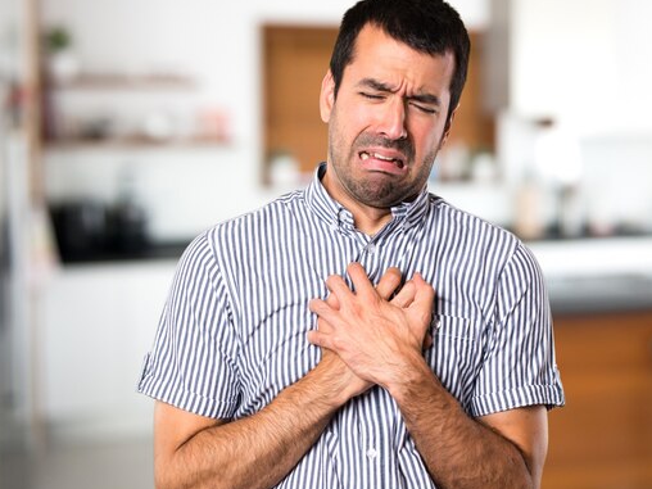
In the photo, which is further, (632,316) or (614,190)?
(614,190)

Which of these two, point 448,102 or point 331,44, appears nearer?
point 448,102

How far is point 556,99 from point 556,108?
0.06 m

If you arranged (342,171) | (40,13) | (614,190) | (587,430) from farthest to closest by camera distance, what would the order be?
(614,190), (40,13), (587,430), (342,171)

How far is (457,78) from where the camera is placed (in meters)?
1.40

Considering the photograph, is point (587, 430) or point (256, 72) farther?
point (256, 72)

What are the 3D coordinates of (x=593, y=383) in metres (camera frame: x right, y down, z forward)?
(1.07, 0.56, 3.70)

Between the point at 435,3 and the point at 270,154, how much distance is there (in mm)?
4591

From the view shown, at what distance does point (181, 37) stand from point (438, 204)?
446cm

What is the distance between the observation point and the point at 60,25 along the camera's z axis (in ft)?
18.0

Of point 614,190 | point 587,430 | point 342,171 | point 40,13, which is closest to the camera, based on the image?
point 342,171

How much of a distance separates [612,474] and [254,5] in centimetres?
354

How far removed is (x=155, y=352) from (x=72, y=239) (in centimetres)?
409

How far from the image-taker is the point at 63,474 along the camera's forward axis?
4572 millimetres

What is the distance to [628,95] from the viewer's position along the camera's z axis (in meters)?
6.23

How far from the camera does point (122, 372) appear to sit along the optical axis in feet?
17.0

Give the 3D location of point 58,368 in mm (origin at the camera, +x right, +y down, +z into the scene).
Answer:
(-1459, 679, 5118)

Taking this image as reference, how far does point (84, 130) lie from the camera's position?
5587 mm

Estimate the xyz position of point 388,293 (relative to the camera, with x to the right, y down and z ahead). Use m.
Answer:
(0.09, 0.07, 1.37)

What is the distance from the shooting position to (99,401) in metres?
5.19

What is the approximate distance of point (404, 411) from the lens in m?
1.30

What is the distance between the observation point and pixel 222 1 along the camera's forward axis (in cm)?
572

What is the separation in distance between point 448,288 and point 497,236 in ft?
0.43
